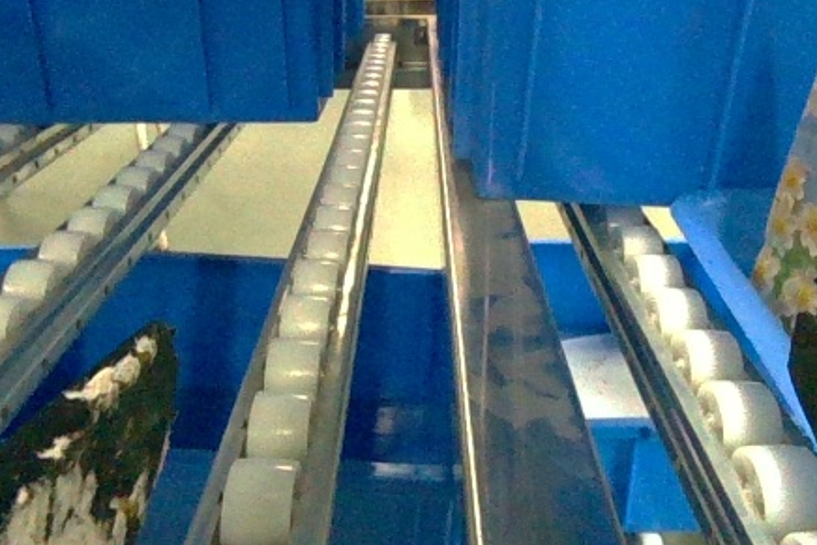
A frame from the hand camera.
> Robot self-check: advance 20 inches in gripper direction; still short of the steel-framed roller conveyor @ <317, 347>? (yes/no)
No
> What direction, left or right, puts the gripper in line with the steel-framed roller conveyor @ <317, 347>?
The steel-framed roller conveyor @ <317, 347>? left.
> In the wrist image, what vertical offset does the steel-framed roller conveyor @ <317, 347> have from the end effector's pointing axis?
Go 6.4 inches down.
